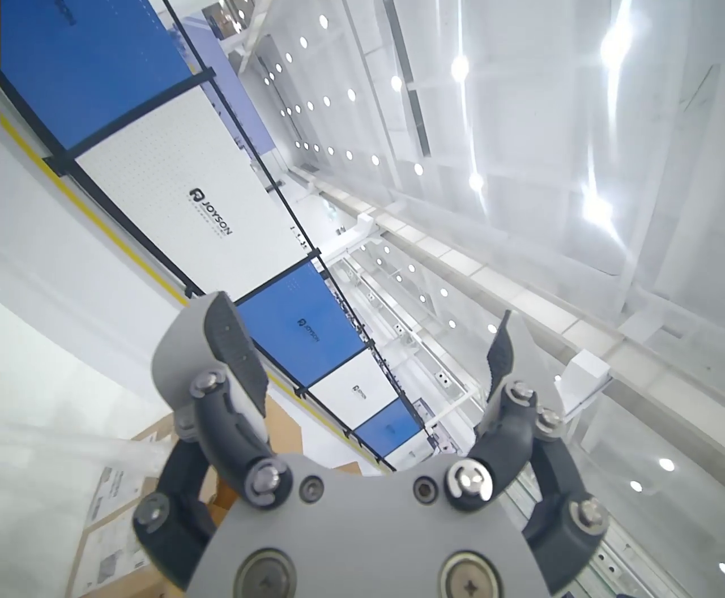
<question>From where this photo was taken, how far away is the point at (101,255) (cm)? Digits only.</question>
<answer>159</answer>
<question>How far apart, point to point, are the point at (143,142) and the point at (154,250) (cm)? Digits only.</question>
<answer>77</answer>
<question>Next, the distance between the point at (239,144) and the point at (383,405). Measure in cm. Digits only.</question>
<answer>407</answer>
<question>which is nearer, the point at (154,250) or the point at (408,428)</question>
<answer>point at (154,250)</answer>
